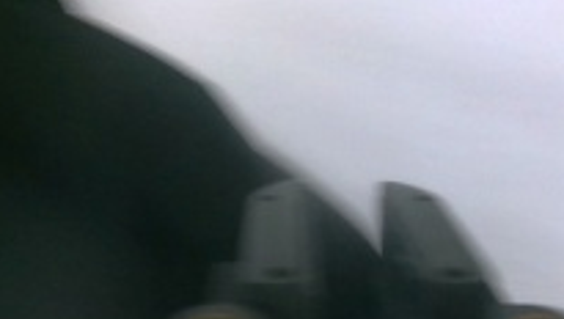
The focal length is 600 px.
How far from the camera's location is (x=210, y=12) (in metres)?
0.172

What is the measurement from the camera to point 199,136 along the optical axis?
15.1cm

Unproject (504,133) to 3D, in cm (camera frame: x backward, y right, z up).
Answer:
(-15.3, 5.7, 0.7)

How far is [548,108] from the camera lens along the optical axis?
15.7 cm

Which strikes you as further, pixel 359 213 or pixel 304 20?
pixel 304 20

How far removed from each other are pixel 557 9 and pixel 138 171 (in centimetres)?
12.7

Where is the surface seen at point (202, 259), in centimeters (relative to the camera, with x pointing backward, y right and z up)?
(-13.2, -1.8, -2.2)

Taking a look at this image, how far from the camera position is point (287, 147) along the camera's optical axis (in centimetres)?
14.7

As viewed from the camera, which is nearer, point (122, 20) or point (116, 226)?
point (116, 226)

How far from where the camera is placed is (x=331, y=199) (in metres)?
0.133

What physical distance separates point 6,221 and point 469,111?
0.387 feet

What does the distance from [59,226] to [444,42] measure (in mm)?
112

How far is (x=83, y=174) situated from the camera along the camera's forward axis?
0.149 m

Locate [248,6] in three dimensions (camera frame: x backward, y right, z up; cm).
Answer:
(-17.4, -0.9, 4.3)

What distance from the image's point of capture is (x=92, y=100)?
0.161 metres

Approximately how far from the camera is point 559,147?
0.496 ft

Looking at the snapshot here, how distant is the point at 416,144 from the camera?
15.1 centimetres

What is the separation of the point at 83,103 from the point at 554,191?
122 mm

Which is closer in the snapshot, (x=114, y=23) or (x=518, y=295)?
(x=518, y=295)

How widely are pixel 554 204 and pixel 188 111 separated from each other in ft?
0.307
